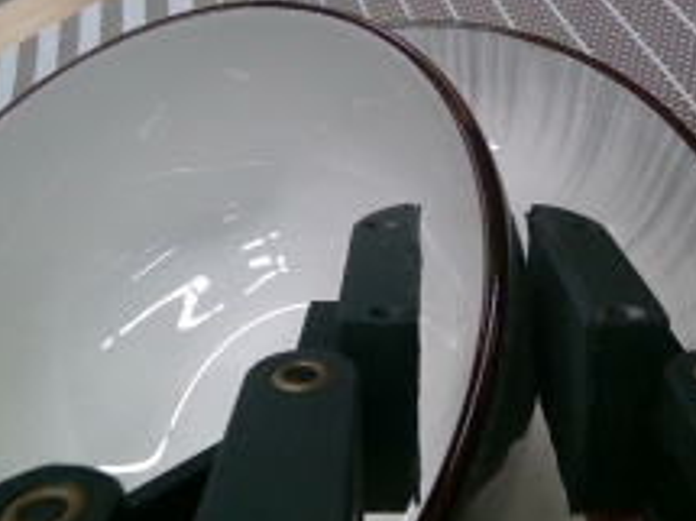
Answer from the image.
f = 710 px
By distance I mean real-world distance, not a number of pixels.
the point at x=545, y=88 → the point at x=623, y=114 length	2.1 cm
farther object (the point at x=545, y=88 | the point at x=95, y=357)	the point at x=95, y=357
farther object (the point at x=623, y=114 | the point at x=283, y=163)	the point at x=283, y=163
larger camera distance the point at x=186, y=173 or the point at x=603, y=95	the point at x=186, y=173
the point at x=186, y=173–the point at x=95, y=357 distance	5.1 cm
